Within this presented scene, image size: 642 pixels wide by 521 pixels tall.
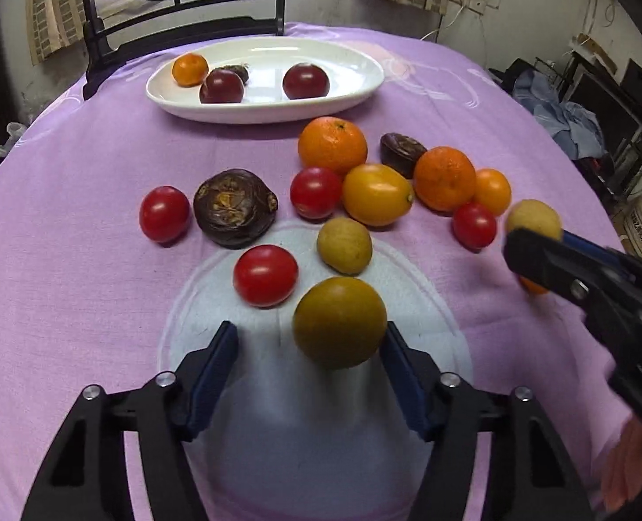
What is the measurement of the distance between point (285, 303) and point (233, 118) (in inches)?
5.53

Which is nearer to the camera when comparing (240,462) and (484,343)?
(240,462)

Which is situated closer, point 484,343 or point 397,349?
point 397,349

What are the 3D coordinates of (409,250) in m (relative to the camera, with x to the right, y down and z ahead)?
(0.053, -0.006, 0.155)

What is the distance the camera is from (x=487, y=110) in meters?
0.28

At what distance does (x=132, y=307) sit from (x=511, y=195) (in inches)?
10.10

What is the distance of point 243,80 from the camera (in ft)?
0.76

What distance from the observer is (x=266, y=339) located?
0.12m

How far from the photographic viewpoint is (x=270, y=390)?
0.356 feet

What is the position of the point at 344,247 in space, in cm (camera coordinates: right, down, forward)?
(1.1, -0.6, 12.8)

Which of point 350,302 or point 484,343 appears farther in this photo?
point 484,343

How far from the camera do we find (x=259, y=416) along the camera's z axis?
10.2 cm

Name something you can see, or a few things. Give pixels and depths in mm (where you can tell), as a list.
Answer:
- larger yellow-orange fruit [338,322]: 96 mm
- white oval plate [354,86]

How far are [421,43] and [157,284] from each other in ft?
2.12

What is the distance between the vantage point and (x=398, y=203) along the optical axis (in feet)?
0.46

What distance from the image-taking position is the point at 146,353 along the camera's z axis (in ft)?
0.35

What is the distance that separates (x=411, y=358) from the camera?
0.286 ft

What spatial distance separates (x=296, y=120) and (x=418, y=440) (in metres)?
0.24
